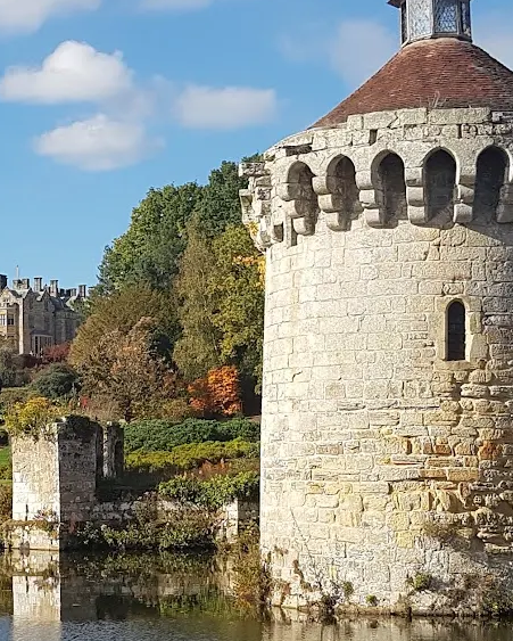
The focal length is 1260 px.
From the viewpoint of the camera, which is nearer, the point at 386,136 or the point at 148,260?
the point at 386,136

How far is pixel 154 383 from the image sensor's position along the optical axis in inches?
1681

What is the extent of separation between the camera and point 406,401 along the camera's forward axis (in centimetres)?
1512

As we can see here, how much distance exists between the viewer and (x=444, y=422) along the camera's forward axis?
1505cm

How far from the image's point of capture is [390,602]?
15.0m

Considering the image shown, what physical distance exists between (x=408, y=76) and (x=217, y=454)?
17.4 meters

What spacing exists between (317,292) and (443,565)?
3662 millimetres

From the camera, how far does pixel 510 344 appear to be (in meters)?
15.2

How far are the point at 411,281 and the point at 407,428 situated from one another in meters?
1.76

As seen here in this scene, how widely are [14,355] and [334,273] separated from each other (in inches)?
1857

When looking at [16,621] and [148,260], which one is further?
[148,260]

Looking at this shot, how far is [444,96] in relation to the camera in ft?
52.0

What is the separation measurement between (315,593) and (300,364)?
9.37 ft

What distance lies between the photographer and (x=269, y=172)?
1629 centimetres

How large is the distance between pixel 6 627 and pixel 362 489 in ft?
15.7

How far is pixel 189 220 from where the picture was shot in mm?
50402

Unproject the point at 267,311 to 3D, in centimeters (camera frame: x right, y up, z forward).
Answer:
(15, 11, 1719)

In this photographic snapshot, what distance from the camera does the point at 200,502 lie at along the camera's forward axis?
2699 centimetres

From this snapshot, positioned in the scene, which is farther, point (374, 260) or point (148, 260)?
point (148, 260)

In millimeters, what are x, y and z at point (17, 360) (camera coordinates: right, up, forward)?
(-11570, -1931, 60790)

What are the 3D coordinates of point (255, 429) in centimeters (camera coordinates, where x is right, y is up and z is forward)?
(-4, -326, 3758)
